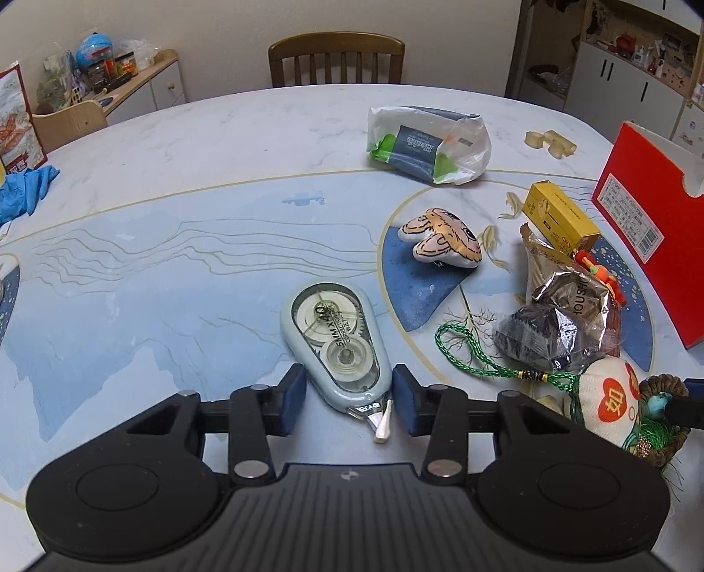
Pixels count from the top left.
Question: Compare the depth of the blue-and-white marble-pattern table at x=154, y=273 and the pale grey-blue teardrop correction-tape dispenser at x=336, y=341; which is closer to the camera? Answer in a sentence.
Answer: Looking at the blue-and-white marble-pattern table at x=154, y=273 and the pale grey-blue teardrop correction-tape dispenser at x=336, y=341, what sits nearer the lens is the pale grey-blue teardrop correction-tape dispenser.

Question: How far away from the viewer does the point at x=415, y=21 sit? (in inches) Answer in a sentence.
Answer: From where the picture was taken, the point at x=415, y=21 is about 34.2 in away.

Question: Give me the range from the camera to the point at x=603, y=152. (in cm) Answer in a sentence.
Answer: The range from the camera to the point at x=603, y=152 is 41.1 cm.

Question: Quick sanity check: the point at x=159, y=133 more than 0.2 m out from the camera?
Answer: Yes.

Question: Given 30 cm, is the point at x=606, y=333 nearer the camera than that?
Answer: Yes.

